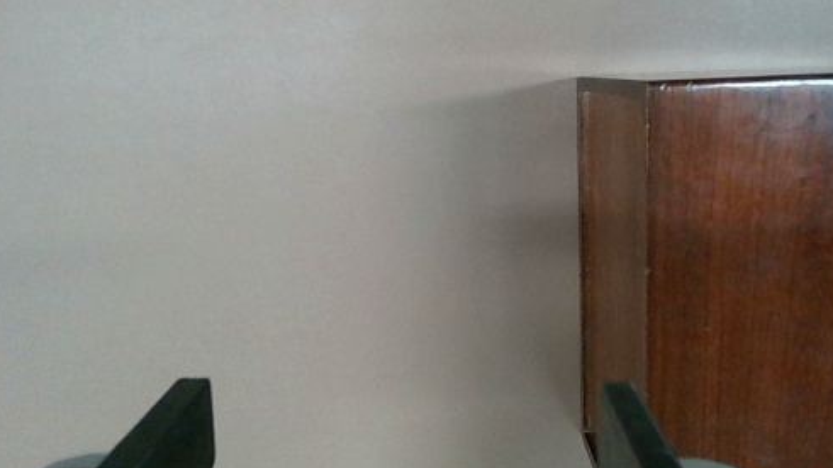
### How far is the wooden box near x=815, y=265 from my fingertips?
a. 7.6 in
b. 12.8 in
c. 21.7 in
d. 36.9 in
b. 12.8 in

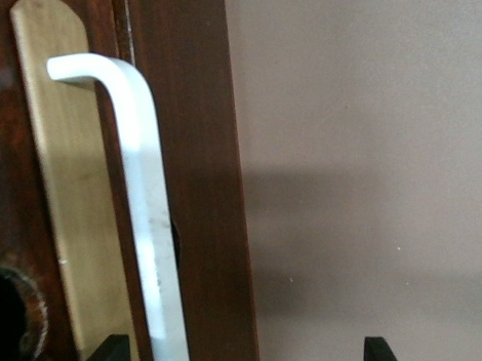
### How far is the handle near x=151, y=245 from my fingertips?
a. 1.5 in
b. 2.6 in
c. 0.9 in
b. 2.6 in

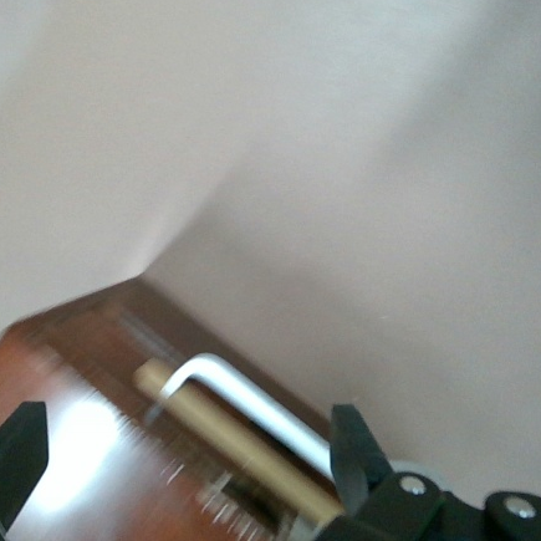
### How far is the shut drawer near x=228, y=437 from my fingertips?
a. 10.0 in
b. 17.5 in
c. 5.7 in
c. 5.7 in

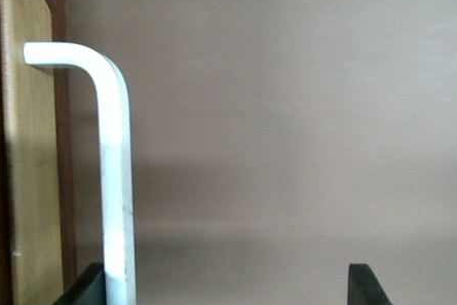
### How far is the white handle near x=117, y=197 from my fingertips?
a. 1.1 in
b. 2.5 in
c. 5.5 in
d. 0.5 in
b. 2.5 in

